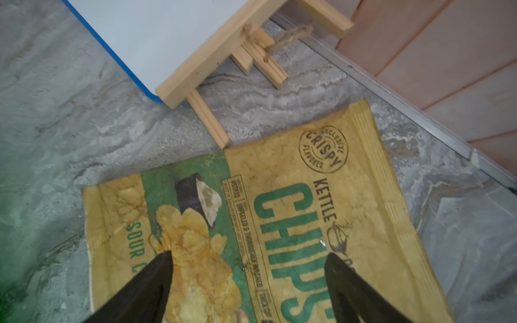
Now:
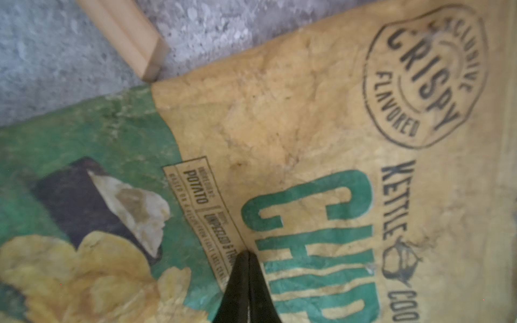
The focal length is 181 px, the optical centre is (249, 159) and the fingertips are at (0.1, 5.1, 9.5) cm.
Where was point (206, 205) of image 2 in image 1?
[238, 198]
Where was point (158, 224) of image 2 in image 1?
[215, 209]
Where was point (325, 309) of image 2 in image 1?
[301, 275]
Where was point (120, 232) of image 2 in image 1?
[199, 210]
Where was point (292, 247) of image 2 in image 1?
[280, 229]
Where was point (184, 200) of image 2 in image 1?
[228, 197]
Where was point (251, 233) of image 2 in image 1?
[258, 219]
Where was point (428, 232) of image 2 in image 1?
[348, 220]
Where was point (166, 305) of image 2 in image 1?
[213, 253]
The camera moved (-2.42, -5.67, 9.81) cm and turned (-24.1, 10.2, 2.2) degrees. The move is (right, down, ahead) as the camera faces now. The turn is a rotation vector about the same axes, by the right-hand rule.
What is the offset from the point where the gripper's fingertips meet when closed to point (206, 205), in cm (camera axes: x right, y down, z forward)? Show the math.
Same point in image 1: (238, 198)
Lens distortion: small
With the camera's turn undone = (238, 198) rotated by (24.1, -10.2, -2.2) degrees = (205, 122)
Parallax in y = 122 - 205 = -83 px
Pixels from centre = 122 - 159 = -37 px
Depth = (focal length * move down - pixels from centre * move ahead) / parallax = (181 * (-5.67) - (-37) * 9.81) / (-83) = (-1026.27 - (-362.97)) / (-83) = -663.3 / (-83) = 8.0 cm
Right of the camera = (x - centre x) * depth / focal length = (206 - 249) * 8.0 / 181 = -1.9 cm
Down from the camera = (y - centre y) * depth / focal length = (205 - 159) * 8.0 / 181 = 2.0 cm
From the fingertips = (right, down, depth) - fingertips = (-1.9, 2.0, 8.0) - (0.1, 5.1, 9.5) = (-2.0, -3.1, -1.5) cm
Is that point where the fingertips would close? no
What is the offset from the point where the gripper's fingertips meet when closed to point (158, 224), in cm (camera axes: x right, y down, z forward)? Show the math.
Same point in image 1: (215, 209)
Lens distortion: small
With the camera's turn undone = (215, 209) rotated by (24.1, -10.2, -2.2) degrees = (182, 134)
Parallax in y = 134 - 224 = -90 px
Pixels from centre = 134 - 159 = -25 px
Depth = (focal length * move down - pixels from centre * move ahead) / parallax = (181 * (-5.67) - (-25) * 9.81) / (-90) = (-1026.27 - (-245.25)) / (-90) = -781.02 / (-90) = 8.7 cm
Right of the camera ~ -4.4 cm
Down from the camera ~ 2.9 cm
From the fingertips = (right, down, depth) - fingertips = (-4.4, 2.9, 8.7) - (0.1, 5.1, 9.5) = (-4.5, -2.2, -0.8) cm
Is that point where the fingertips would close? no
